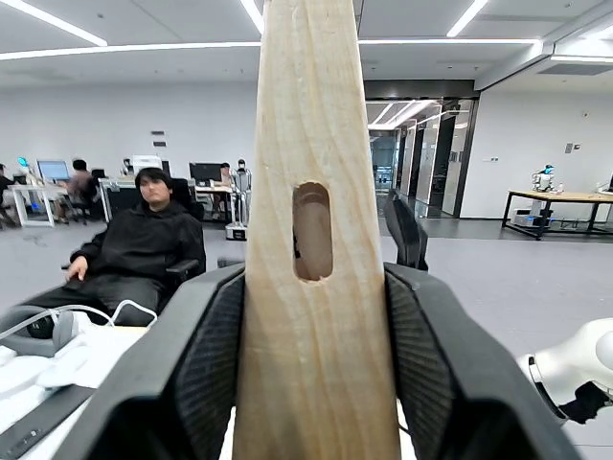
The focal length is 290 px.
1. Taking depth into account, what's the distance between pixel column 414, row 299 and pixel column 291, row 118, in cm?
Approximately 6.8 cm.
2. Would you say pixel column 87, row 356 lies more than 100 cm from where the camera is?
No.
3. What's the distance from my viewpoint to pixel column 417, row 399, in cm?
Approximately 6.4 cm.
4. How far from the camera would you say pixel column 234, row 290 is, in cm?
Approximately 7.7 cm.
5. is the camera less than 13 cm away from pixel column 291, row 118
Yes.
